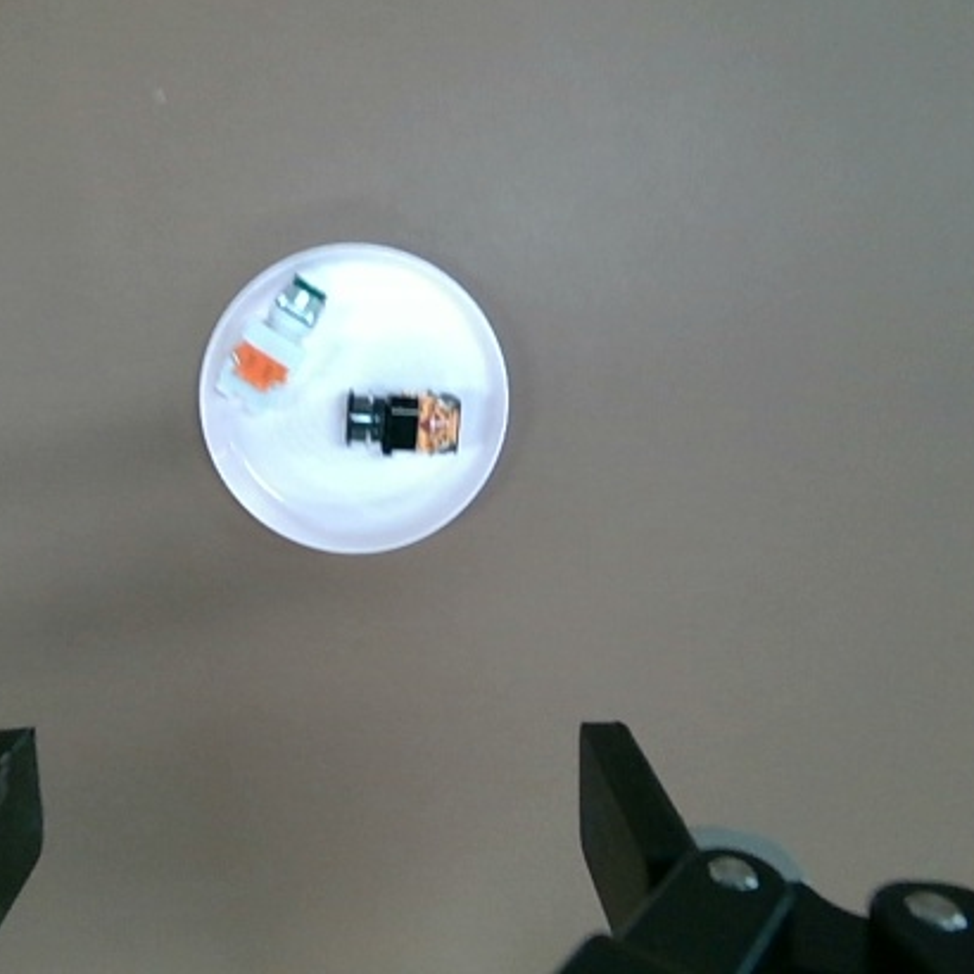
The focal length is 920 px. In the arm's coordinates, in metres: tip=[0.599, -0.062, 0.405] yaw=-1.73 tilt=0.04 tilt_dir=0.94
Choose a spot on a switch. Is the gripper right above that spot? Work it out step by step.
Switch: pixel (402, 424)
Where the gripper would land: (370, 443)
Error right in the image ≈ 0.019 m
Error up in the image ≈ 0.013 m
Image right, in the arm's axes = (cos(yaw), sin(yaw)) = (cos(-1.73), sin(-1.73)) = (-0.159, -0.987)
Image up, in the arm's axes = (-sin(yaw), cos(yaw)) = (0.987, -0.159)
Move = error right * image right + error up * image up = 0.019 * (-0.159, -0.987) + 0.013 * (0.987, -0.159) = (0.010, -0.021) m
New position = tip + move = (0.599, -0.062) + (0.010, -0.021) = (0.609, -0.083) m
Distance to move = sqrt(0.010^2 + (-0.021)^2) = 0.023 m
Lined up (within 0.02 m)? 0.023 >= 0.02, so no
